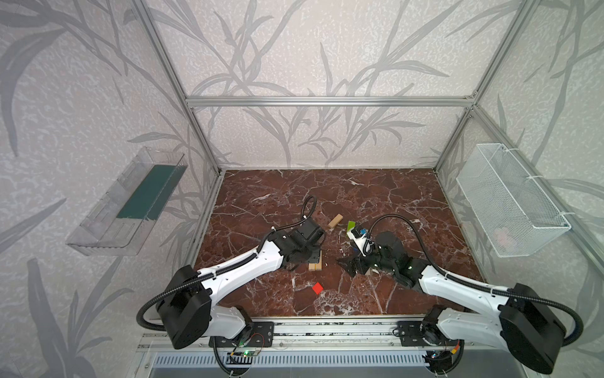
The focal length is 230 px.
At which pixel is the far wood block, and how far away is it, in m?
(336, 219), 1.028 m
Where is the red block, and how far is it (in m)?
(317, 288), 0.847 m
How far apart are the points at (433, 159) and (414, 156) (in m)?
0.108
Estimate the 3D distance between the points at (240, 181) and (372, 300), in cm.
82.3
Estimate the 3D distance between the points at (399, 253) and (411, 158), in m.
0.744
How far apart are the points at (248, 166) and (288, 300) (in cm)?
74.6
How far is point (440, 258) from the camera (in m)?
0.930
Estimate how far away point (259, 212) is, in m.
1.065
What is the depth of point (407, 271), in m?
0.619
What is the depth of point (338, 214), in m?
1.044
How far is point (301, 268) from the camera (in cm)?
89.4
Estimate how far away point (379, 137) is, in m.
1.140
